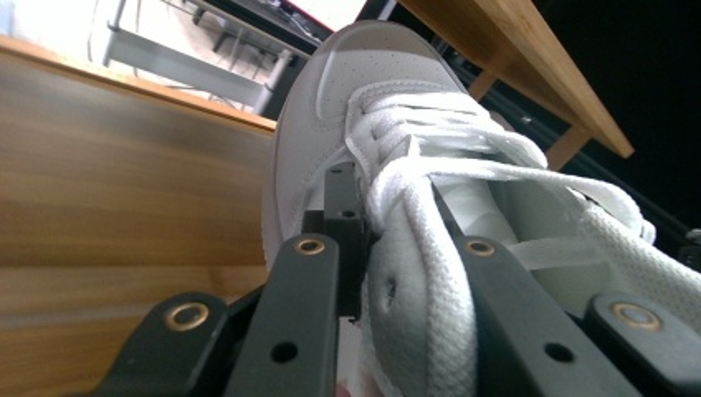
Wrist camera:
| the spot at pixel <247, 258> depth (from camera) (centimeters) | 46.2 |
| 3D dist the spot at pixel <247, 258> to the spot at pixel <440, 250> (centimeters) | 42.2 |
| range to the spot at pixel <440, 250> (centimeters) | 7.3 |
| the spot at pixel <50, 75> camera range (centimeters) | 25.2 |
| further back: the spot at pixel <291, 253> or the spot at pixel <255, 273> | spot at pixel <255, 273> |
| estimated depth of the spot at pixel <252, 277> (centimeters) | 46.0 |
